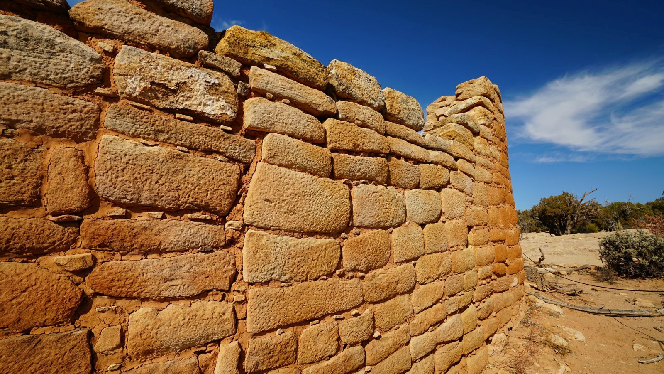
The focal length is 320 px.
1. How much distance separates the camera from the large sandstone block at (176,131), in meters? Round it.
The depth is 0.87 m.
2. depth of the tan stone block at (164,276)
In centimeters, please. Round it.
It's 82 cm away.
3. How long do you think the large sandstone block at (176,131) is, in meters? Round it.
About 0.42 m, I think.
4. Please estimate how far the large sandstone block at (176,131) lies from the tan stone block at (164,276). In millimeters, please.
I'd say 387 mm.
